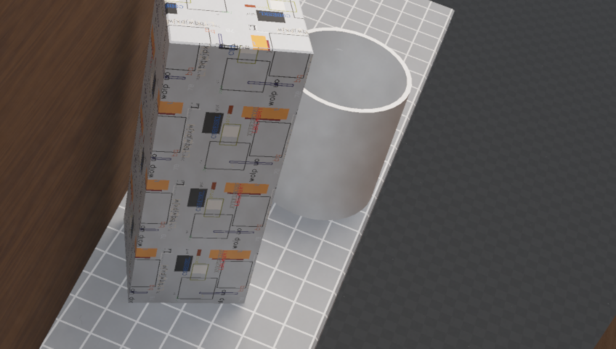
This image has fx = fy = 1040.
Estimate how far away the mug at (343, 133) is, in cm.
69.5
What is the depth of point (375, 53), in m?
0.70
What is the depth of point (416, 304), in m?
1.71
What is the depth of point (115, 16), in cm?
51.3
